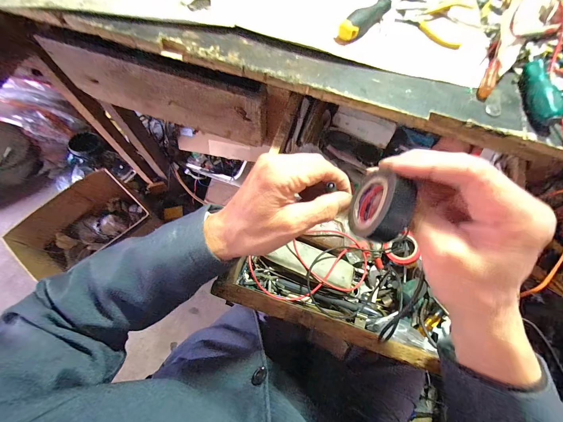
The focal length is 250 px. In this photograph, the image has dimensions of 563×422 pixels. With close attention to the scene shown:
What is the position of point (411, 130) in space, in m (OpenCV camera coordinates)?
(0.241, -0.149, 0.460)

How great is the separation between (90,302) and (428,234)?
1.014ft

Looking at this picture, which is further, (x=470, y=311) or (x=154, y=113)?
(x=154, y=113)

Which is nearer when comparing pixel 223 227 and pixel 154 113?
pixel 223 227

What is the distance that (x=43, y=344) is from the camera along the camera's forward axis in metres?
0.227

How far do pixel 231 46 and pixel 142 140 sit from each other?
1.940ft

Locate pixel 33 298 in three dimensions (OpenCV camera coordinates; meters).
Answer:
(-0.252, 0.090, 0.253)

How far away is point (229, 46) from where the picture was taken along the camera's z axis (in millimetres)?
334

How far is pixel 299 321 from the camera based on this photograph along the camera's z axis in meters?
0.316

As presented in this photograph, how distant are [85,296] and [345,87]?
1.241ft

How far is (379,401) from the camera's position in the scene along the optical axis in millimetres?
454

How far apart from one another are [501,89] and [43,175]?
64.33 inches

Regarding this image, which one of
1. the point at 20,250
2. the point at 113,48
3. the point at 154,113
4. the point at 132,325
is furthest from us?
the point at 20,250

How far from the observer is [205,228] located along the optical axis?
232 mm

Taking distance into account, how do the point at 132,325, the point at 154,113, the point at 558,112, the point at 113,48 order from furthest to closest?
1. the point at 154,113
2. the point at 113,48
3. the point at 558,112
4. the point at 132,325

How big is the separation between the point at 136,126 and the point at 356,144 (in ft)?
2.117

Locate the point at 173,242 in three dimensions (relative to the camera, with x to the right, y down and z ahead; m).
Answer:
(-0.101, 0.030, 0.233)

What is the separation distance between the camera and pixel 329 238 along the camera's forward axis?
421mm

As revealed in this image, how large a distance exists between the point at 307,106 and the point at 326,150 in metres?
0.089

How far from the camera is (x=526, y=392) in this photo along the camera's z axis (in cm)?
18.0

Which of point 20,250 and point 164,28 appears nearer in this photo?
point 164,28

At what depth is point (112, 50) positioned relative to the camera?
0.402 meters

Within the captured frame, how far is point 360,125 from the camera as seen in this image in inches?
17.68
